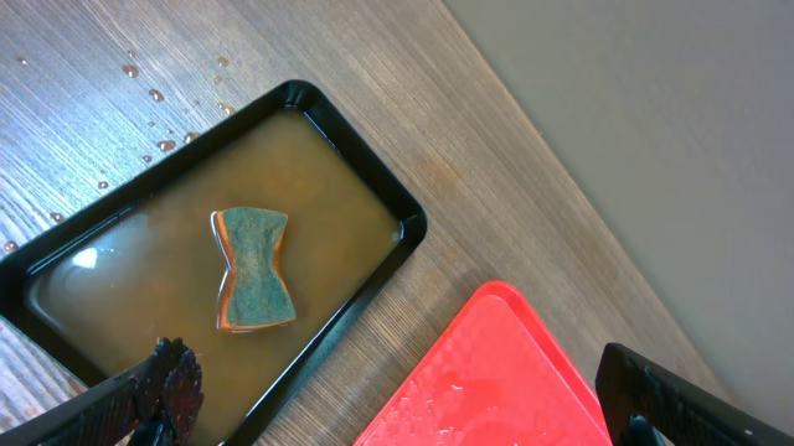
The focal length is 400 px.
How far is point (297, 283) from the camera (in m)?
0.34
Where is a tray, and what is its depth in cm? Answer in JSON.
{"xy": [295, 94], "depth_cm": 36.9}
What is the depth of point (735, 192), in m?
0.47
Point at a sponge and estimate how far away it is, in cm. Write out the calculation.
Location: (254, 304)
Edge pixels: (249, 209), (256, 329)
Span in the image = sqrt((256 - 249)^2 + (329 - 209)^2) = 120 px
True span ≈ 9.1 cm
Depth = focal length * true span / span in the image = 400 * 9.1 / 120 = 30.3 cm
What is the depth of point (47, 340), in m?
0.24
